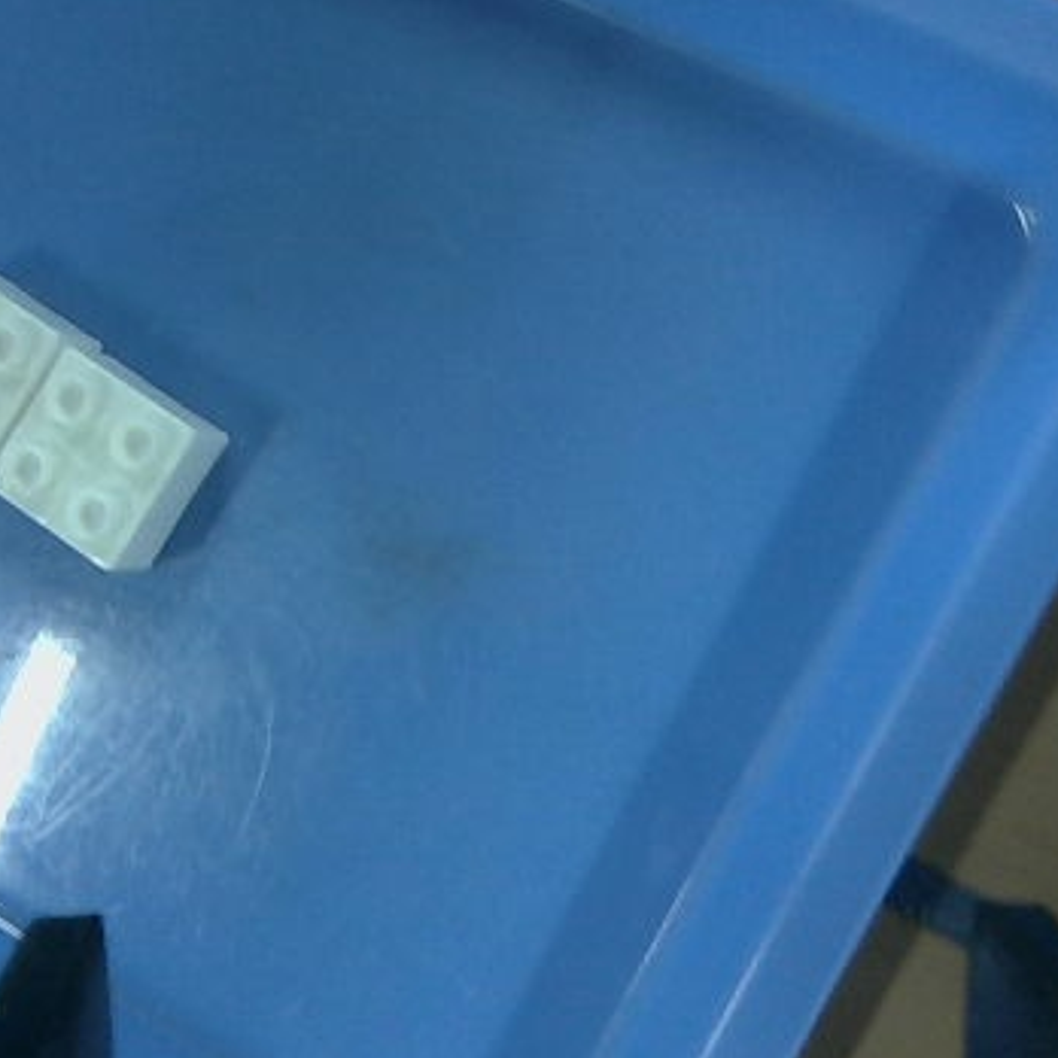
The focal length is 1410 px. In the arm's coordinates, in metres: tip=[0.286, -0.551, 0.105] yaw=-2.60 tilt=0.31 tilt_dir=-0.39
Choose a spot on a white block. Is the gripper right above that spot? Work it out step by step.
White block: at (104, 460)
Where the gripper would land: (605, 814)
Gap right in the picture ~ -0.091 m
Gap up in the picture ~ 0.069 m
Picture right, in the arm's axes = (cos(yaw), sin(yaw)) = (cos(-2.60), sin(-2.60)) = (-0.857, -0.516)
Picture up, in the arm's axes = (-sin(yaw), cos(yaw)) = (0.516, -0.857)
Move = gap right * picture right + gap up * picture up = -0.091 * (-0.857, -0.516) + 0.069 * (0.516, -0.857) = (0.114, -0.012) m
Goal = tip + move = (0.286, -0.551) + (0.114, -0.012) = (0.400, -0.563) m
Distance to move = sqrt(0.114**2 + (-0.012)**2) = 0.115 m
Lined up (within 0.02 m)? 0.115 >= 0.02, so no
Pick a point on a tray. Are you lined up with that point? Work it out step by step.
Tray: at (679, 281)
Where the gripper would land: (605, 814)
Gap right in the picture ~ 0.019 m
Gap up in the picture ~ 0.099 m
Picture right, in the arm's axes = (cos(yaw), sin(yaw)) = (cos(-2.60), sin(-2.60)) = (-0.857, -0.516)
Picture up, in the arm's axes = (-sin(yaw), cos(yaw)) = (0.516, -0.857)
Move = gap right * picture right + gap up * picture up = 0.019 * (-0.857, -0.516) + 0.099 * (0.516, -0.857) = (0.035, -0.095) m
Goal = tip + move = (0.286, -0.551) + (0.035, -0.095) = (0.321, -0.646) m
Distance to move = sqrt(0.035**2 + (-0.095)**2) = 0.101 m
Lined up (within 0.02 m)? 0.101 >= 0.02, so no
